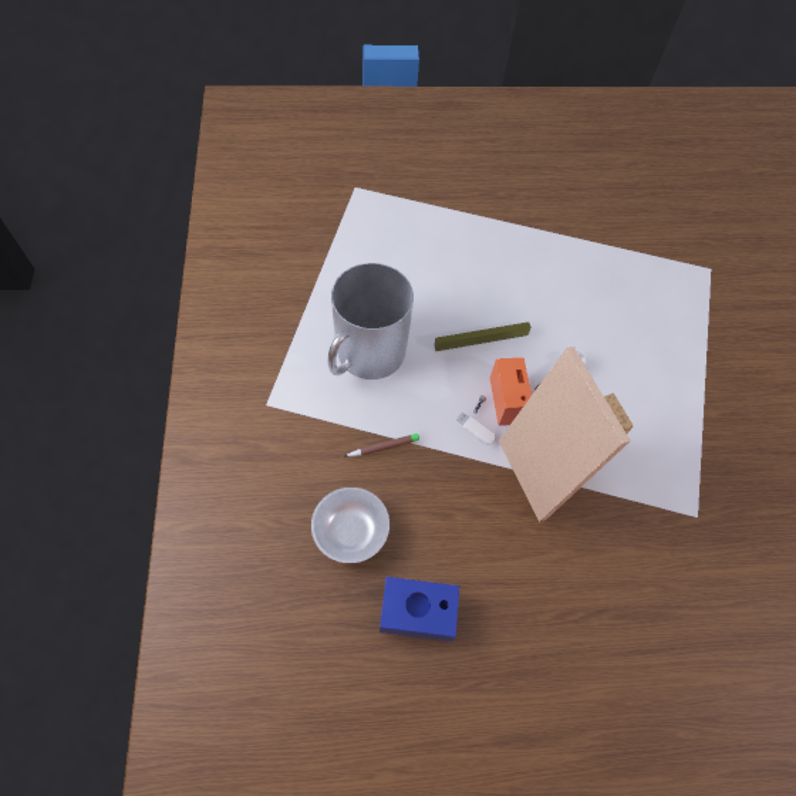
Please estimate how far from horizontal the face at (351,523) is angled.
0 degrees
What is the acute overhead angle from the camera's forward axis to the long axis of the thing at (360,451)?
68 degrees
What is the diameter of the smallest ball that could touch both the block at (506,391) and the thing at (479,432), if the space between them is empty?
1.4 cm
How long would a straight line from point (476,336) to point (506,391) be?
10.2 cm
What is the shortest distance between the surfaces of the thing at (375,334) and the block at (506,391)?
10.8 cm
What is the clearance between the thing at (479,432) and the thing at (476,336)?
9.4 cm
